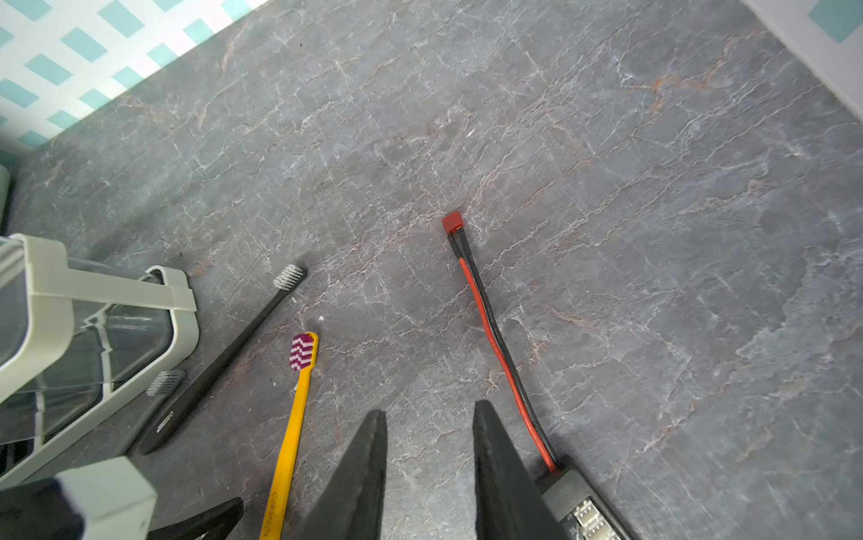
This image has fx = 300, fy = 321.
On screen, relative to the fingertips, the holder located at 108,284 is higher.
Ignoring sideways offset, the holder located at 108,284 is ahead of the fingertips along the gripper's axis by 0.121m.
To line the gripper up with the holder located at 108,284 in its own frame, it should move 0.227m to the left and 0.022m down.
